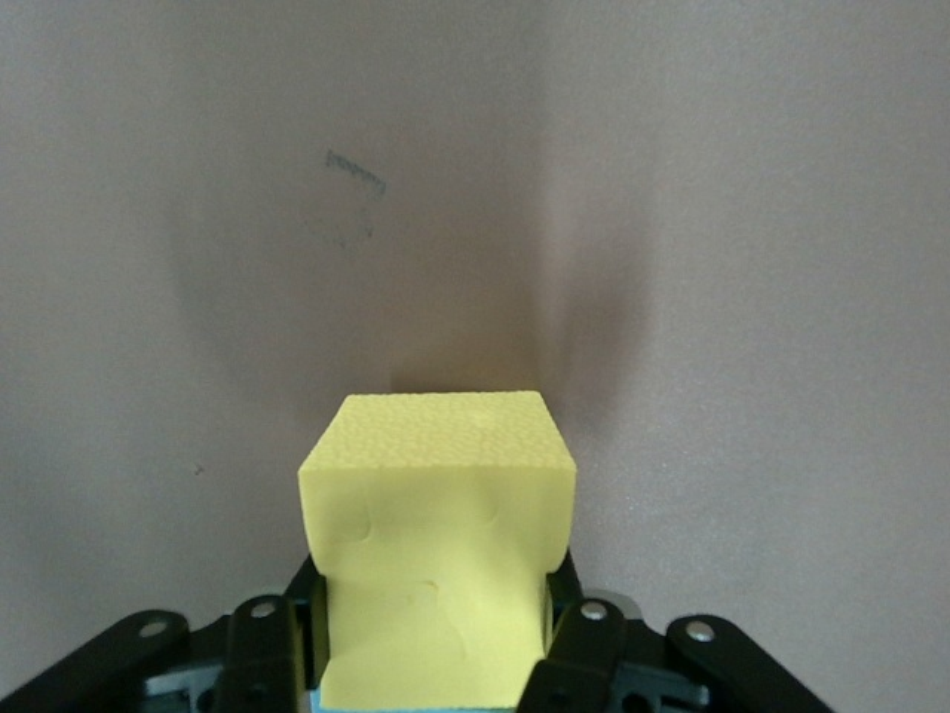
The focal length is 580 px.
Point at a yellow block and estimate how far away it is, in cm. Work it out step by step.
Location: (437, 496)
Endpoints: (312, 553), (566, 548)
Size in the image = √((566 - 312)² + (553 - 548)²) = 254 px
Actual size ≈ 5.7 cm
Distance from the camera = focal length × actual size / size in the image = 580 × 5.7 / 254 = 13.0 cm
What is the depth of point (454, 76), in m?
0.157
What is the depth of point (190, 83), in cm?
16.8
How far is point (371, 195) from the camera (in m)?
0.170
